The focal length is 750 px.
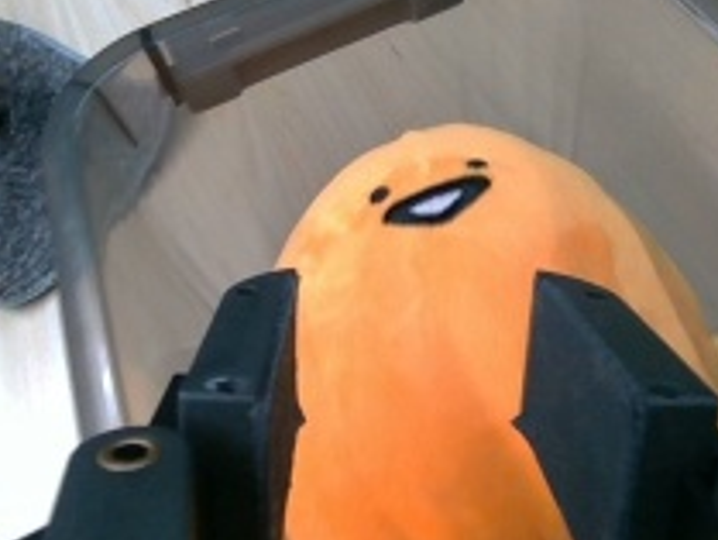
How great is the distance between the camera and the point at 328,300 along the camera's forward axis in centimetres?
18.6

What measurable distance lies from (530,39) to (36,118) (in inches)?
10.46

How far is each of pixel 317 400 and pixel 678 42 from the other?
12.8cm

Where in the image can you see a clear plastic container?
[111,135]

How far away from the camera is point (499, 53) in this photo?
0.249 metres

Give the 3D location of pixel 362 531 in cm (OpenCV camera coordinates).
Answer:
(0.1, 5.6, 16.1)

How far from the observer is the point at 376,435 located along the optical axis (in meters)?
0.164

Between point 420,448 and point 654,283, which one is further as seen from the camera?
point 654,283

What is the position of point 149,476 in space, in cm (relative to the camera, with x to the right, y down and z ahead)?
(-1.8, 1.8, 6.3)

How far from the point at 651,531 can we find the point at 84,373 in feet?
0.377

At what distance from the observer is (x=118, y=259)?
18.3cm

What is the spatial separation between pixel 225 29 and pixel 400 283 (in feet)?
0.307

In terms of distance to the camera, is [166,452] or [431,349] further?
[431,349]

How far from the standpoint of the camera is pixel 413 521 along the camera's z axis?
157 millimetres

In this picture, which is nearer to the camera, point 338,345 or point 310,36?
point 338,345

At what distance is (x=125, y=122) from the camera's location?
211 mm

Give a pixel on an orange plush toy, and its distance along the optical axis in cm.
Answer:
[455,380], 16.1 cm

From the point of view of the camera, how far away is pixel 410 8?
0.227 metres

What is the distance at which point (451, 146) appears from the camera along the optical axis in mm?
203
